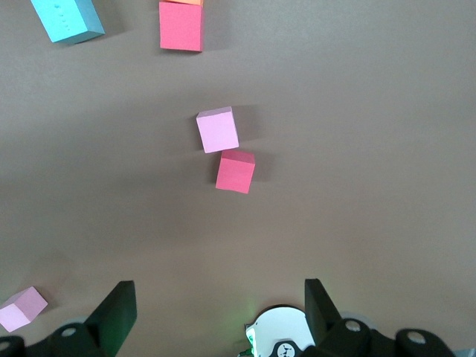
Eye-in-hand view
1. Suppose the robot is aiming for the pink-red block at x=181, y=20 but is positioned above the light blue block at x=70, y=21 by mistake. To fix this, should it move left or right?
Right.
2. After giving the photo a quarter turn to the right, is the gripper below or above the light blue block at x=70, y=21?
Below.
